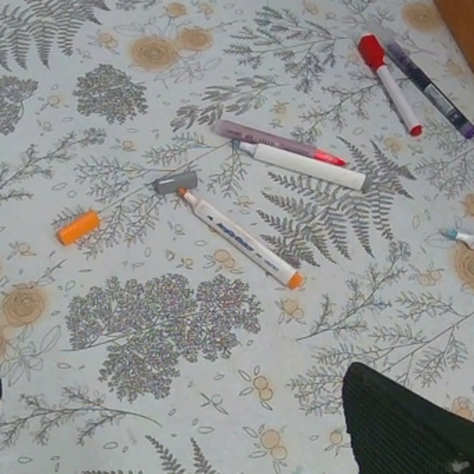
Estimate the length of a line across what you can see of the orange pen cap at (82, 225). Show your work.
Actual size ≈ 3.3 cm
Endpoints: (59, 241), (98, 215)
Size in pixels = √((98 − 59)² + (241 − 215)²) = 47 px
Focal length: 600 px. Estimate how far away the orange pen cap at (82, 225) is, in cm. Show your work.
Depth = focal length × actual size / size in pixels = 600 × 3.3 / 47 = 42.1 cm
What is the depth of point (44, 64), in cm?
48.6
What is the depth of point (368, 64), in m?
0.520
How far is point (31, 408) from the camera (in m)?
0.367
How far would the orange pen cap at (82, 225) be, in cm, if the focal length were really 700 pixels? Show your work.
Depth = focal length × actual size / size in pixels = 700 × 3.3 / 47 = 49.1 cm
